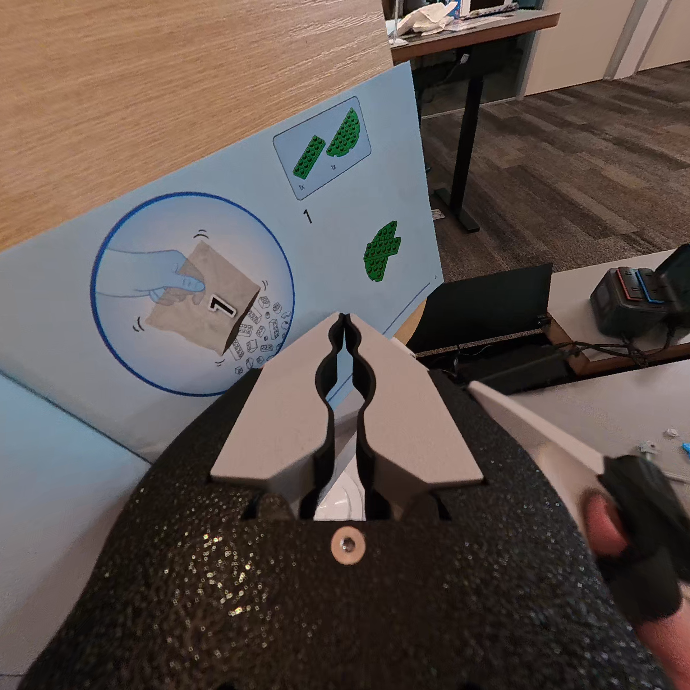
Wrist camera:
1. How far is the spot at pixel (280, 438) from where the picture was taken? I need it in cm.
7 cm
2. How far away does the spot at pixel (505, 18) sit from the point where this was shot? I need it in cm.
109 cm
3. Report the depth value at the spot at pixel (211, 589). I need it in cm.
4 cm
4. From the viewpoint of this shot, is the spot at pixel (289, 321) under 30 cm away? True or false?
true
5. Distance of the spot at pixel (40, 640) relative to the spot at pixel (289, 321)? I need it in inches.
5 in
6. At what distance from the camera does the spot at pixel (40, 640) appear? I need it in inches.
3 in
